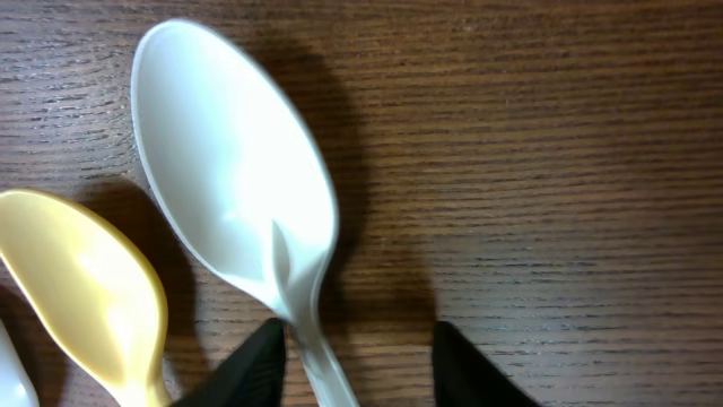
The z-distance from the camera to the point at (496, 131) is 0.087 metres.
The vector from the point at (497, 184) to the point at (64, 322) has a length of 0.115 metres.
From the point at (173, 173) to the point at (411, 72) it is 0.060 metres.
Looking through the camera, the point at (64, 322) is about 0.093 metres away.
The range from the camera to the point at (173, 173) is 0.085 metres.
